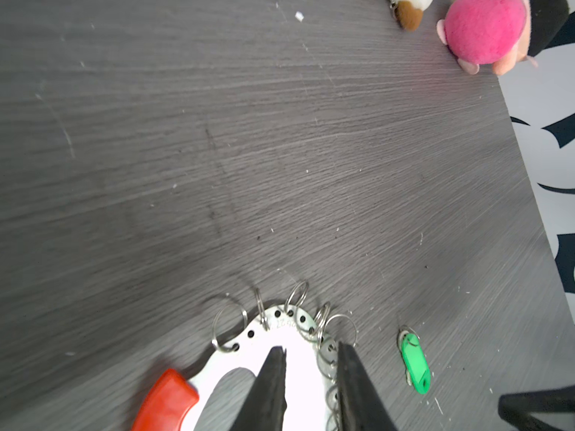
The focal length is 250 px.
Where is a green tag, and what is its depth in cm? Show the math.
Position in the image: (412, 354)
Opposite edges: (406, 334), (426, 392)
Size in the image = √((426 − 406)² + (392 − 334)²) = 61 px
True size ≈ 5.1 cm
Distance = focal length × true size / size in the image = 250 × 5.1 / 61 = 20.9 cm
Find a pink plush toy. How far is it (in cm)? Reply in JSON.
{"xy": [483, 30], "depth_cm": 31.0}
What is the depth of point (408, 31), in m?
0.295
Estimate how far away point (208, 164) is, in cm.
14.9
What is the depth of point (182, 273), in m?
0.133
